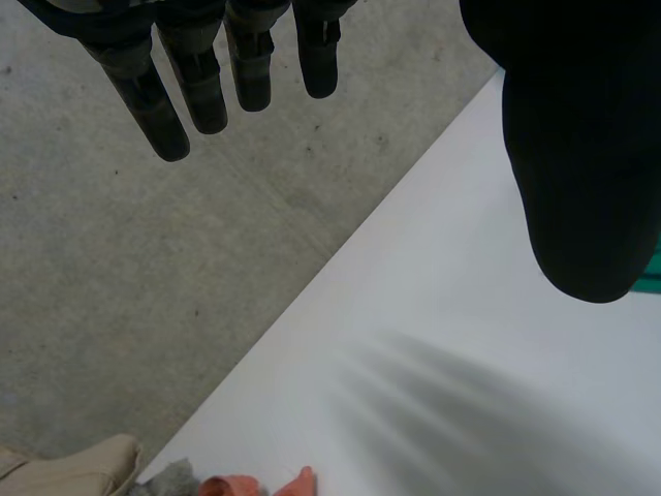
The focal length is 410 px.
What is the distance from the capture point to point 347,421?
13.24 inches

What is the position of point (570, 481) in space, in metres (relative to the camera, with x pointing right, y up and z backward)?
(0.112, -0.108, -0.189)

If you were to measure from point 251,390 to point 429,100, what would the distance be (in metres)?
0.584

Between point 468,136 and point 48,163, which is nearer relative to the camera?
point 48,163

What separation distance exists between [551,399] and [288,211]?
0.494 metres

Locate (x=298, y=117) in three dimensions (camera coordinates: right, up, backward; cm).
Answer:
(-5.3, 21.8, -65.6)

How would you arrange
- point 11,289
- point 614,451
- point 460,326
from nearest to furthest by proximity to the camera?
point 614,451 < point 460,326 < point 11,289

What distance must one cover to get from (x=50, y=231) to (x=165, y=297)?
0.171 meters

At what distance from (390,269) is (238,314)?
27.0 centimetres

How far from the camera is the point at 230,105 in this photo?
0.614 metres

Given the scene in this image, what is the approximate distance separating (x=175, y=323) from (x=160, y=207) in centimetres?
17.2

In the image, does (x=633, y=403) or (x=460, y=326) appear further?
(x=460, y=326)

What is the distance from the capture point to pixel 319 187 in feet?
2.211

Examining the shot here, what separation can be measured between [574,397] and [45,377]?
61.2cm

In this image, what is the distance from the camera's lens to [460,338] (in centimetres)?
31.5

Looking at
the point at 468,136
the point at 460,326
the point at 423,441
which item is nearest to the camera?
the point at 423,441

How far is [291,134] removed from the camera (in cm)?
65.2

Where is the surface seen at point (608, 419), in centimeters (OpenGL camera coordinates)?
(13.5, -8.2, -19.6)

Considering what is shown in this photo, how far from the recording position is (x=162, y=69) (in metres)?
0.576

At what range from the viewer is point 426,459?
256 mm

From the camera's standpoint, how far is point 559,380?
0.750ft

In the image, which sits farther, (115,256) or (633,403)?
(115,256)

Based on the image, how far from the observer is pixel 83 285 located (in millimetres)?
550
